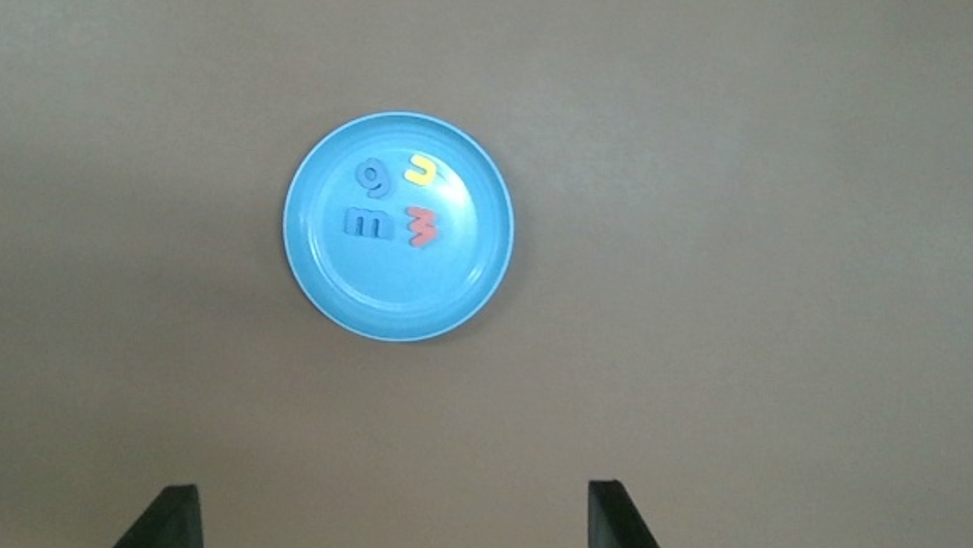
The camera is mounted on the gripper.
If we only count the gripper's forward direction, how far is the blue plate at pixel (404,292) from the fingertips? -> 422 mm
Gripper aimed at the blue plate at pixel (404,292), within 10 mm? Reply YES or NO. -> NO
